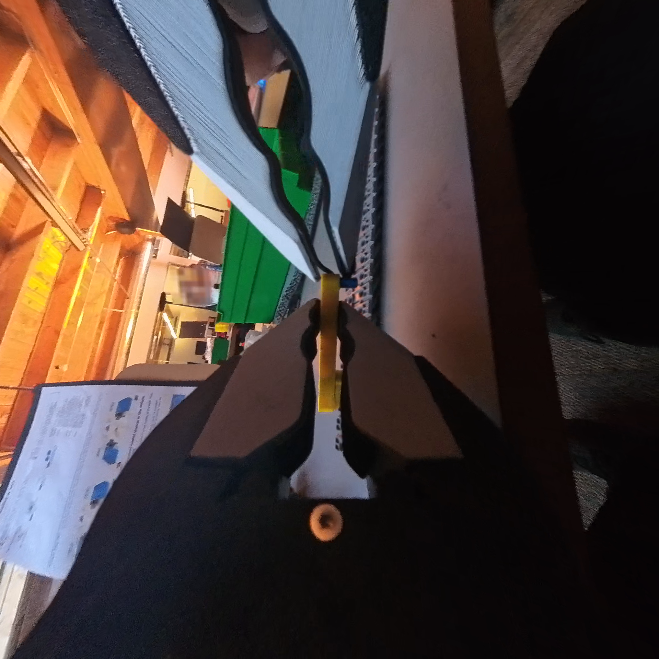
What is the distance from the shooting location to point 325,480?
0.208 metres

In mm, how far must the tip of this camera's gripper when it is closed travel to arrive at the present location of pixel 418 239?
58

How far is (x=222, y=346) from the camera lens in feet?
6.822

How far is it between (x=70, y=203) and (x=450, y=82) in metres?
6.674

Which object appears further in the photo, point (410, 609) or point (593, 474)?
point (593, 474)

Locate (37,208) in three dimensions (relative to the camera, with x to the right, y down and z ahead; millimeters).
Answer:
(-4026, -1670, 3817)

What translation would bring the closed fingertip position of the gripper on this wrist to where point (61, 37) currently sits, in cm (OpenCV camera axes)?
(-303.3, -329.0, 297.4)

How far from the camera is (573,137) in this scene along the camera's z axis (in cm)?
15.6

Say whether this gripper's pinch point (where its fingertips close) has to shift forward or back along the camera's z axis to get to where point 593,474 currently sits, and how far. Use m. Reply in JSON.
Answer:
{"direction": "forward", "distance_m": 0.380}

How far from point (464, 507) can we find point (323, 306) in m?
0.088

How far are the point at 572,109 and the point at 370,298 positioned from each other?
154 millimetres

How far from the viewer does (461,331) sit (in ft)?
0.361

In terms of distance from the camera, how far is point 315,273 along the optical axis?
121 millimetres

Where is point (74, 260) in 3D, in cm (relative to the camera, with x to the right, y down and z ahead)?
(-445.6, -120.2, 482.8)

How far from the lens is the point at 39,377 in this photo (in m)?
4.329

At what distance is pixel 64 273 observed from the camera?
15.510 feet

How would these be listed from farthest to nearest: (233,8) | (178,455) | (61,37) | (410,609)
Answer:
(61,37) → (233,8) → (178,455) → (410,609)

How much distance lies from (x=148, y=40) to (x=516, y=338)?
5.73 inches

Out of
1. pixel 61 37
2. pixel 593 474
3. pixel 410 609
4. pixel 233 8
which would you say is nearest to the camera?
pixel 410 609

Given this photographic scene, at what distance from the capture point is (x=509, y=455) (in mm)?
65

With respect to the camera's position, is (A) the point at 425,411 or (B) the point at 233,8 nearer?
(A) the point at 425,411

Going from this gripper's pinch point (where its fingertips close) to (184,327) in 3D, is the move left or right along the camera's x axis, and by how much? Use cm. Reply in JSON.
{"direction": "left", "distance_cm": 231.6}

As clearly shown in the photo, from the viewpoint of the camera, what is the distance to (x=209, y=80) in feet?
0.269

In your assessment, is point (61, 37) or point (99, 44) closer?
point (99, 44)

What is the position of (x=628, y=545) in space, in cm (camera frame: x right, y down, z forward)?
(14.3, 10.3, 13.2)

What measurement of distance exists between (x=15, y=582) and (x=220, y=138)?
7249 mm

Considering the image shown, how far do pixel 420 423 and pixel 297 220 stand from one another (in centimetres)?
8.3
